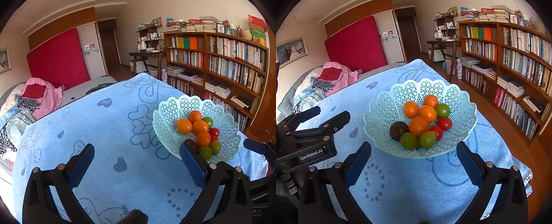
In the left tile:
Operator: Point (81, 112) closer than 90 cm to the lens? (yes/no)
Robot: Yes
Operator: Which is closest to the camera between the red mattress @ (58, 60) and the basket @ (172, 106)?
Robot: The basket
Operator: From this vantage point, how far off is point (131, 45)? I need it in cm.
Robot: 325.5 cm
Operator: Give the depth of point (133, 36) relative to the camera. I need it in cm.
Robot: 282.9 cm
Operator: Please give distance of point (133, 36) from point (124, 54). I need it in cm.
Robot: 140.9 cm
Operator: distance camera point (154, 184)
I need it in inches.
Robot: 6.7 in
